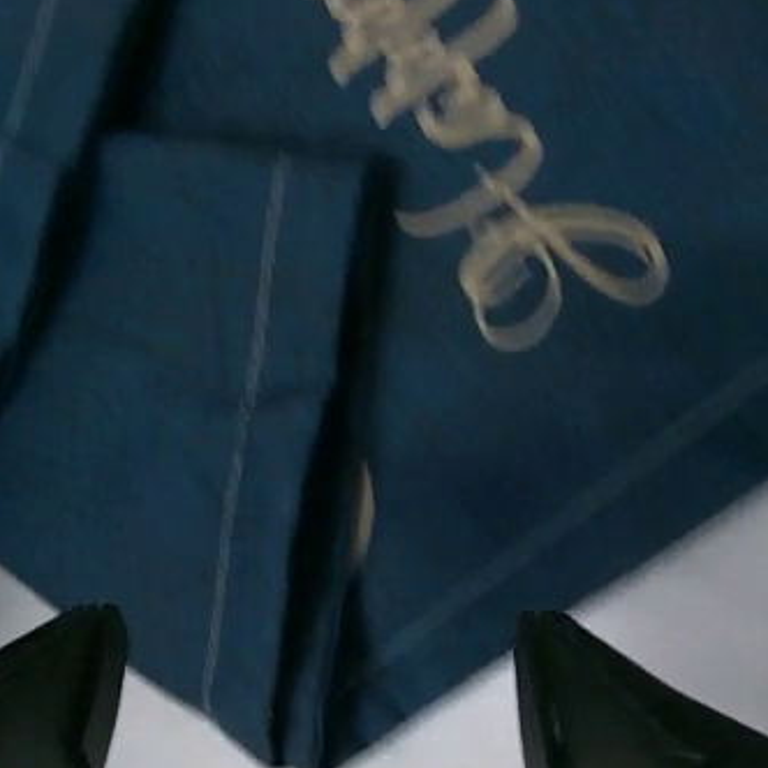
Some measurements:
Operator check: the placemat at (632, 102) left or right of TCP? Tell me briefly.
Looks like right.
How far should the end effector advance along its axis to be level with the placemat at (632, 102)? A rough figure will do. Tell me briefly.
3 inches from the fingertips.
